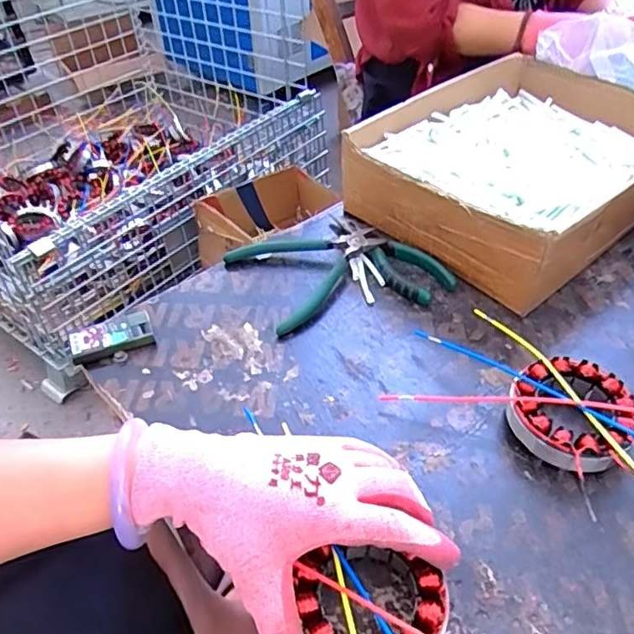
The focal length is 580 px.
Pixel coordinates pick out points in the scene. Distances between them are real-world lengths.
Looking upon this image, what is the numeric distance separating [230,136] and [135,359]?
0.84 metres

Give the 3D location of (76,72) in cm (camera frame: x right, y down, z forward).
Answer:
(-67.4, -68.6, 165.5)

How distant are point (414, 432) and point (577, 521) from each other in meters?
0.12

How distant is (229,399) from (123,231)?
2.467 ft

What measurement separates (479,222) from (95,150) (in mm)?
1210

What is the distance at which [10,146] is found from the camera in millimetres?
1538

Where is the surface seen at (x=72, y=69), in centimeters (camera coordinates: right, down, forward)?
(-69.9, -70.6, 168.7)

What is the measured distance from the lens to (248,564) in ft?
0.98

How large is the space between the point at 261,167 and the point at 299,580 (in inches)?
43.71

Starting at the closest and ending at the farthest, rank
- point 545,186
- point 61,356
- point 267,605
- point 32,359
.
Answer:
point 267,605, point 545,186, point 61,356, point 32,359

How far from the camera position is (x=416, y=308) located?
0.52m

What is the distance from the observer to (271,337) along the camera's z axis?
1.649 feet

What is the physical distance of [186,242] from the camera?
117.6cm

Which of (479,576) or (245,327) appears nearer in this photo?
(479,576)

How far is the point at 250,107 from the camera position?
151.6cm

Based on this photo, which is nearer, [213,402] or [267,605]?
[267,605]

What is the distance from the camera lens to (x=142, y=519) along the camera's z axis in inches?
11.97

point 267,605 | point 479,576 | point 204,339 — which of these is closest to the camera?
point 267,605

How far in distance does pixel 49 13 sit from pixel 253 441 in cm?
174.5

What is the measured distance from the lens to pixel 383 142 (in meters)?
0.60

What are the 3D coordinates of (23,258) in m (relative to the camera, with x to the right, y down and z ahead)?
(-0.469, -0.093, 0.941)

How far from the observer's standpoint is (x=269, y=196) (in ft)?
4.09

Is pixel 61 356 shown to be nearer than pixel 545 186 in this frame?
No
